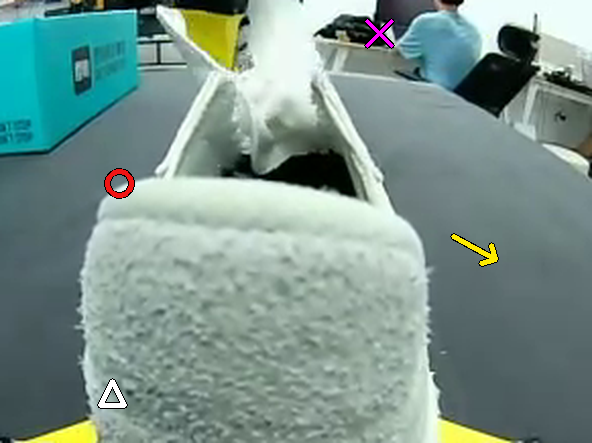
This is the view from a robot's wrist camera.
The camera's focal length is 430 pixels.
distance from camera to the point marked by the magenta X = 2.56 meters
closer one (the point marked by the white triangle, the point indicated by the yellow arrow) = the point marked by the white triangle
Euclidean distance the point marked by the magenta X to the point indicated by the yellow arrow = 2.65 meters
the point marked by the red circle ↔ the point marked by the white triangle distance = 0.30 meters
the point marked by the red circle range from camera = 0.32 meters
